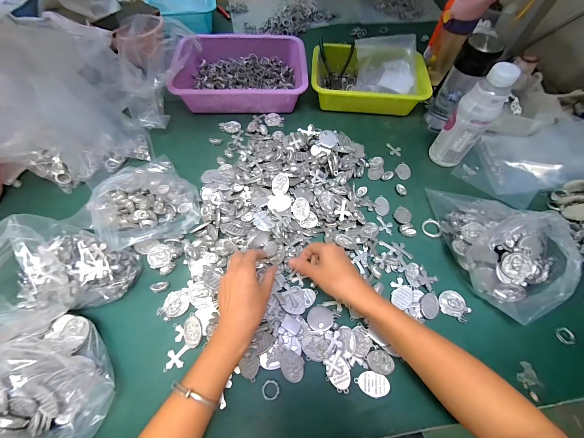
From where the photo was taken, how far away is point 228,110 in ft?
1.973

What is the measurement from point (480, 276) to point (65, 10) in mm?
1033

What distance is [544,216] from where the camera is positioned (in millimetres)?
380

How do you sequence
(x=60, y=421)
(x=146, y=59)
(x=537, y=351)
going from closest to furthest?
(x=60, y=421) < (x=537, y=351) < (x=146, y=59)

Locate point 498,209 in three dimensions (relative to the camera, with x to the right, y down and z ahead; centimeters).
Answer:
(38.3, -1.8, 48.0)

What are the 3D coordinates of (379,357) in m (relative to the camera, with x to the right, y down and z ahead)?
(0.125, 0.196, 0.366)

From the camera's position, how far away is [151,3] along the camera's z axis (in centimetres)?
71.3

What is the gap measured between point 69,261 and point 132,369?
177mm

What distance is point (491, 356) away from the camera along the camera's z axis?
41.7 centimetres

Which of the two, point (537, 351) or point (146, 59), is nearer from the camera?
point (537, 351)

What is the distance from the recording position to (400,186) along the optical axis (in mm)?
519

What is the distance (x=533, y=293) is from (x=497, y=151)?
1.040ft

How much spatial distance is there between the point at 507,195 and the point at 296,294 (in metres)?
0.467

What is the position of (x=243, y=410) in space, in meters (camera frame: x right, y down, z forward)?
(-0.063, 0.251, 0.337)

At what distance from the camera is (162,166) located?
1.706ft

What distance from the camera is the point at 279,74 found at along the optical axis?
63.8cm

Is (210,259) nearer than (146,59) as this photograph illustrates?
Yes

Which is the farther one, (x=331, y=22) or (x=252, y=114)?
(x=331, y=22)

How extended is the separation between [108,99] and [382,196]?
22.93 inches

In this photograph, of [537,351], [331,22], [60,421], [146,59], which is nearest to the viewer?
[60,421]

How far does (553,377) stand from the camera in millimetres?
362

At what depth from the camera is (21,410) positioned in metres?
0.306

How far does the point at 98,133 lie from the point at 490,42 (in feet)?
2.478
